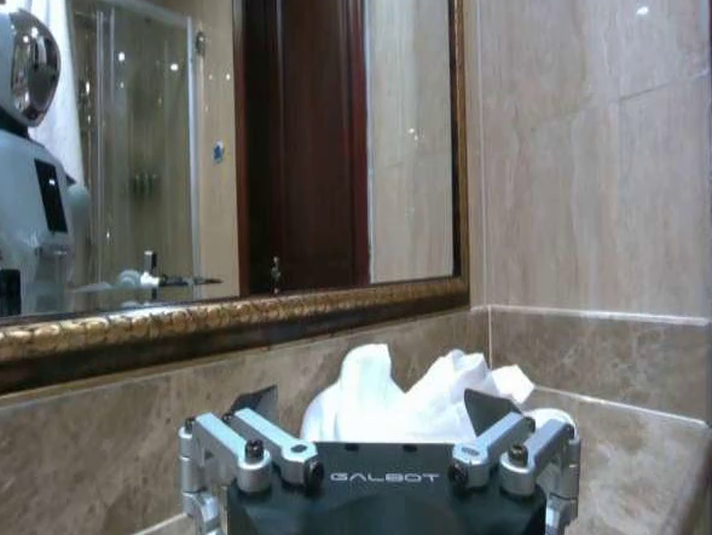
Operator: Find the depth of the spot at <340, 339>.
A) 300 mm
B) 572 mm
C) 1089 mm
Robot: B
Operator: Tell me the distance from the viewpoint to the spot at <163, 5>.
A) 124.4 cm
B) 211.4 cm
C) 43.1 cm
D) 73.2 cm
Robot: B
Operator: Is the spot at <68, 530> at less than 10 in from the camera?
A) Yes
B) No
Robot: B
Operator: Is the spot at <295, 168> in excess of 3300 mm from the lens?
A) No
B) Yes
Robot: A
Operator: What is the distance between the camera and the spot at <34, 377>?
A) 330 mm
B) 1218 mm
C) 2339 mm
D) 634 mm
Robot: A
